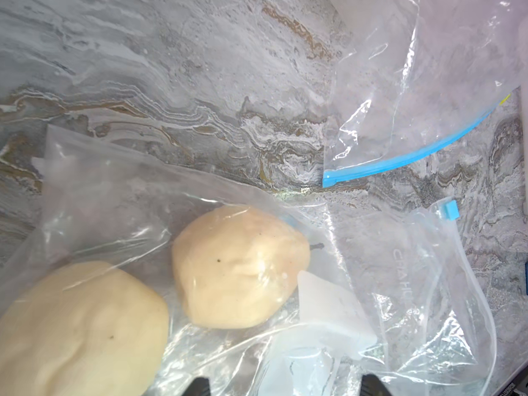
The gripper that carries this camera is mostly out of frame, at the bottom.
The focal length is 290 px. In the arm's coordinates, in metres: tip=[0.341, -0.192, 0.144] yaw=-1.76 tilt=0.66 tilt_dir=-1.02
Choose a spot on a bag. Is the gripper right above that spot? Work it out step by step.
Bag: at (412, 331)
Where the gripper would land: (219, 317)
Error right in the picture: about 0.245 m
Error up in the picture: about -0.075 m
Picture right, in the arm's axes = (cos(yaw), sin(yaw)) = (cos(-1.76), sin(-1.76)) = (-0.188, -0.982)
Picture up, in the arm's axes = (-sin(yaw), cos(yaw)) = (0.982, -0.188)
Move = error right * picture right + error up * picture up = 0.245 * (-0.188, -0.982) + (-0.075) * (0.982, -0.188) = (-0.120, -0.226) m
Goal = tip + move = (0.341, -0.192) + (-0.120, -0.226) = (0.221, -0.418) m
Distance to move = sqrt((-0.120)^2 + (-0.226)^2) = 0.256 m
Lined up (within 0.02 m)? 0.256 >= 0.02, so no
